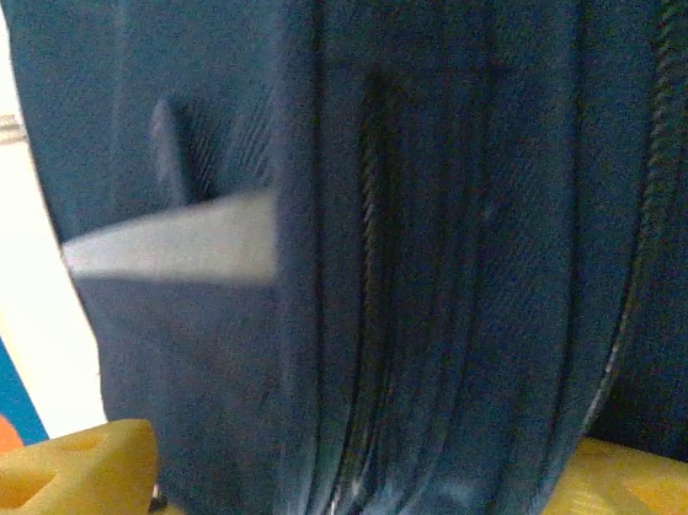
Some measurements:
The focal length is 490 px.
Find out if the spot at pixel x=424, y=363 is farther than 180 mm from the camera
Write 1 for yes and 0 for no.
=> 0
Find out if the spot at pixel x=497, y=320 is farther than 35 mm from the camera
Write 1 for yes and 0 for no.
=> 1
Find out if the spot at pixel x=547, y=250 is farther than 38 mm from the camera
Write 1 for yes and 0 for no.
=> 1
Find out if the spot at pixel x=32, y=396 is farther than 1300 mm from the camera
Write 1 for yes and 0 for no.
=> 0
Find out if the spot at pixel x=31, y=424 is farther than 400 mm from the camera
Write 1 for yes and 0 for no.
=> 1
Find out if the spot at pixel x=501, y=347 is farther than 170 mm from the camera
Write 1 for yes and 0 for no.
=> 0
